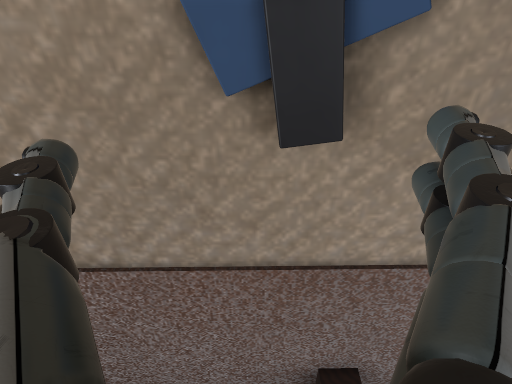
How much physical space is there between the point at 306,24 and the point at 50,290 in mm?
203

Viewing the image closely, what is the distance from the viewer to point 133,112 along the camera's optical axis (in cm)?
27.3

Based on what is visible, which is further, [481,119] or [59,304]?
[481,119]

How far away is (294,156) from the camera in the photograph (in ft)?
0.975

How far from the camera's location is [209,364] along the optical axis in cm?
48.9

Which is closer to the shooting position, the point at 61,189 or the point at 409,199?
the point at 61,189

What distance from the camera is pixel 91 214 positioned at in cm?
33.5

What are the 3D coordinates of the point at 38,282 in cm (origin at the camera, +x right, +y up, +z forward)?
(-4.4, -1.8, 6.5)

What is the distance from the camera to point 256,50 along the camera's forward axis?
8.93 inches

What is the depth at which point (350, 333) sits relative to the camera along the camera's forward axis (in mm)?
444

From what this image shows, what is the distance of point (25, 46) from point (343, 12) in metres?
0.230

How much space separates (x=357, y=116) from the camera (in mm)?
276

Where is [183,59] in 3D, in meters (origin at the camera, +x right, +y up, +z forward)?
(-0.055, 0.101, 0.249)

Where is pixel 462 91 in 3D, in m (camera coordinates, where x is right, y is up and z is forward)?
(0.167, 0.081, 0.264)

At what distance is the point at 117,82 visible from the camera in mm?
259

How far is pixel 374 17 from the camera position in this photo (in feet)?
0.707

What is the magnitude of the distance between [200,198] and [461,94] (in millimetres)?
246

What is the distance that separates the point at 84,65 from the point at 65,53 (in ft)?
0.048

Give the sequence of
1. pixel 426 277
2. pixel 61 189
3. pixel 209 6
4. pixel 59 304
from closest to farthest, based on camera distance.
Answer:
pixel 59 304 < pixel 61 189 < pixel 209 6 < pixel 426 277

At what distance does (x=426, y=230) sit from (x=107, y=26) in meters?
0.247

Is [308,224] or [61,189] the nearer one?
[61,189]

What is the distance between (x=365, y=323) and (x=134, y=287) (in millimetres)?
299

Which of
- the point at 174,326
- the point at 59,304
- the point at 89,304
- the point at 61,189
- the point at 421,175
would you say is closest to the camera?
the point at 59,304
